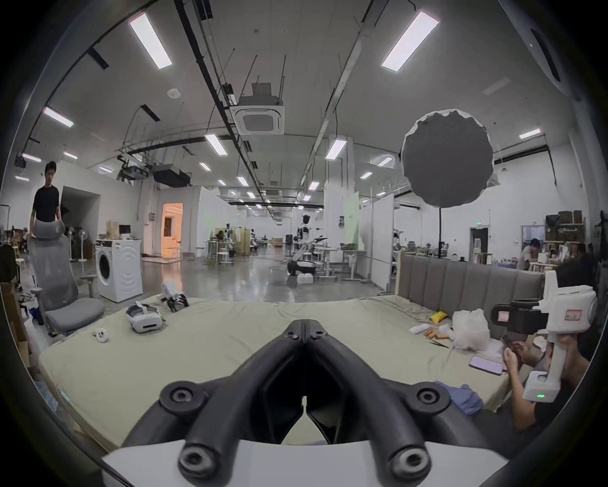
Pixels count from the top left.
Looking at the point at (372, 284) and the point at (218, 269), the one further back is the point at (218, 269).
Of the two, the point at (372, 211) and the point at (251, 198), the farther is the point at (251, 198).
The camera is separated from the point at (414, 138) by 100cm.
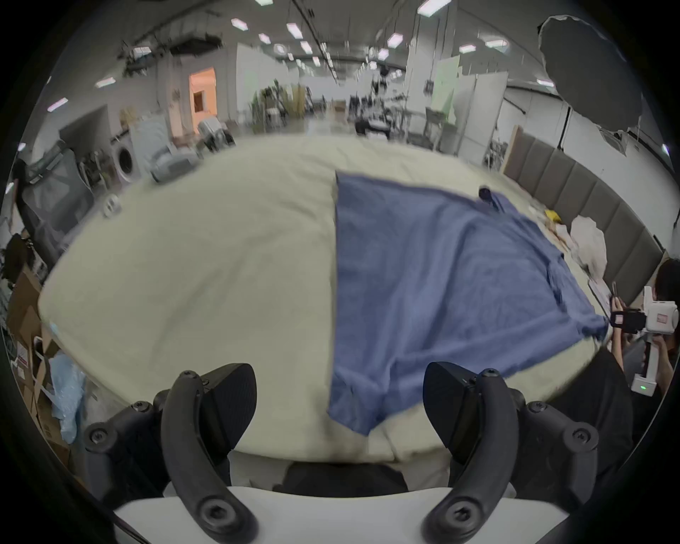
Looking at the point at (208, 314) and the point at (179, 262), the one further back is the point at (179, 262).
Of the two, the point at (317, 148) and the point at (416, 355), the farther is the point at (317, 148).
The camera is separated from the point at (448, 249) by 28cm.
